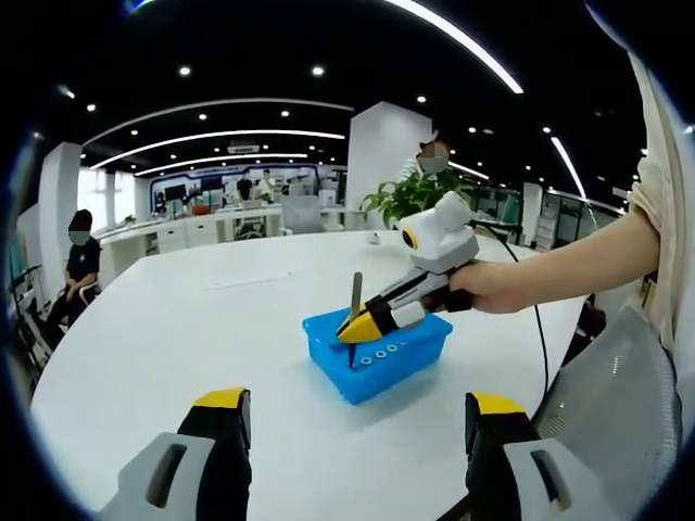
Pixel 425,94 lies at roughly 2.3 m from the camera.
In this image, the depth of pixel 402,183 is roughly 0.7 m.
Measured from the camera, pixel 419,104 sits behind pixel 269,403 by 2.4 m.
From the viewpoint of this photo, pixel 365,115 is 2.8 m away.
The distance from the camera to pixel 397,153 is 2.7 m.
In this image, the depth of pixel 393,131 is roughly 2.6 m.
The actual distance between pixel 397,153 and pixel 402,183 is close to 2.5 m.
